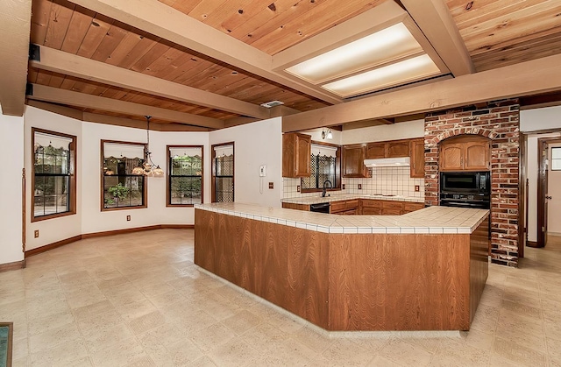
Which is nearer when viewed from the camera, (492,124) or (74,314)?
(74,314)

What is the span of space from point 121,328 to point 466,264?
2928mm

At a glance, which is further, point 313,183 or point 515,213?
point 313,183

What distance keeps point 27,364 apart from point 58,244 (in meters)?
3.70

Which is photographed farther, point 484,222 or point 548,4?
point 484,222

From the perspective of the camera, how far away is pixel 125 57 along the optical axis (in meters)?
2.85

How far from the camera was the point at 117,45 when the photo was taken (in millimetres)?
2617

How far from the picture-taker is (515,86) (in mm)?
2605

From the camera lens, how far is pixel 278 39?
96.7 inches

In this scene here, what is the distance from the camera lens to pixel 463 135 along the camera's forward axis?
430 cm

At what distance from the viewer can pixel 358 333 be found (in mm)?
2246

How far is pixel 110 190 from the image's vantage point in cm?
594

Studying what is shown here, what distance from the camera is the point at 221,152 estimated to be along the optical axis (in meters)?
6.33

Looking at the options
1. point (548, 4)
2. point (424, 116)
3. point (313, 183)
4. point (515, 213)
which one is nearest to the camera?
point (548, 4)

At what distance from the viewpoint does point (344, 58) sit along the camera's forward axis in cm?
257

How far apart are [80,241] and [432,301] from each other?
601 centimetres

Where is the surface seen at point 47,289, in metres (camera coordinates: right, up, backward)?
(-2.66, -1.21, -3.12)

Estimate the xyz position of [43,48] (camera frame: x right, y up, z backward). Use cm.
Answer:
(-225, 128, -259)

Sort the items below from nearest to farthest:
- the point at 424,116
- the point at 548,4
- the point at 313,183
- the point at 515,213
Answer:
1. the point at 548,4
2. the point at 515,213
3. the point at 424,116
4. the point at 313,183

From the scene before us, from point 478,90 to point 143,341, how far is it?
3.88m

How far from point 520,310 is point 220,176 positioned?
5453 millimetres

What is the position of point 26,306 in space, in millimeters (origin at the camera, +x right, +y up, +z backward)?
(-2536, -1227, -2729)

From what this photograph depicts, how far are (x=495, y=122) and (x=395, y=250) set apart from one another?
3093mm
